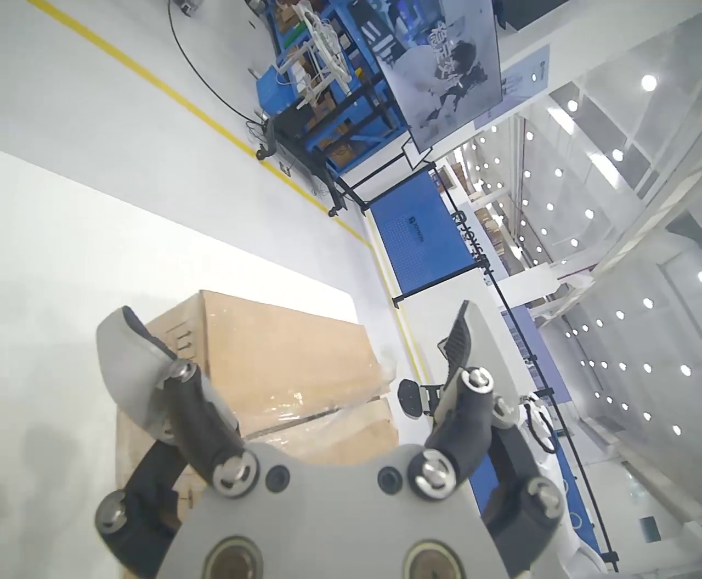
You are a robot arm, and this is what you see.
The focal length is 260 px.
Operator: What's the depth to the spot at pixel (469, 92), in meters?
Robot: around 2.023 m
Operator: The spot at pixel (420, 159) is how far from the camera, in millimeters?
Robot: around 2809 mm
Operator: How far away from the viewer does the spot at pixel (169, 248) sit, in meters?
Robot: around 0.385 m
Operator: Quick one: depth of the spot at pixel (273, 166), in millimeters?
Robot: around 2171 mm
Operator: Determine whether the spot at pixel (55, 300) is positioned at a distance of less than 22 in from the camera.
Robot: yes
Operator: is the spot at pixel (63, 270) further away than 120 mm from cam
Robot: yes
